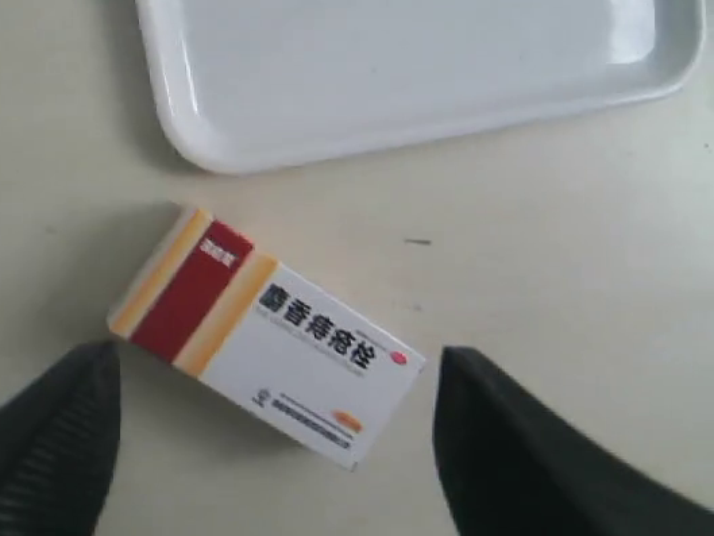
- the box at column 215, row 305 observed depth (inches): 10
- fingertips → the white tray at column 304, row 42 (inches): 8
- the box at column 215, row 305 lateral offset (inches; positive means right): -1
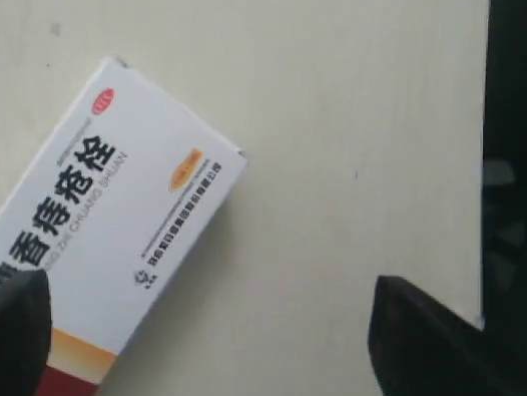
- the box at column 128, row 179 observed depth (inches): 6
- the box at column 128, row 179 lateral offset (inches; count right as positive): -1
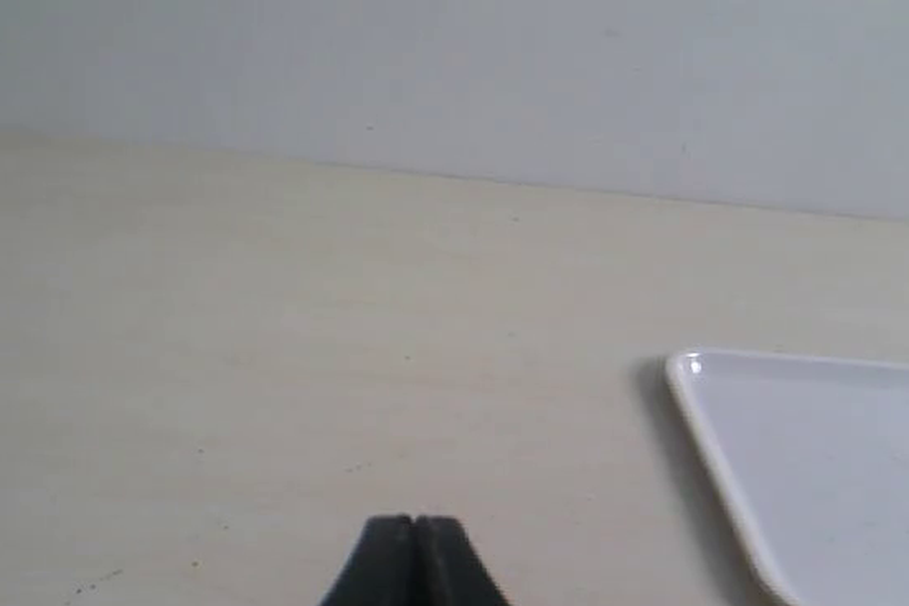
- the white tray at column 820, row 446 observed depth (inches): 17
- the white tray at column 820, row 446 lateral offset (inches; positive means right): 8
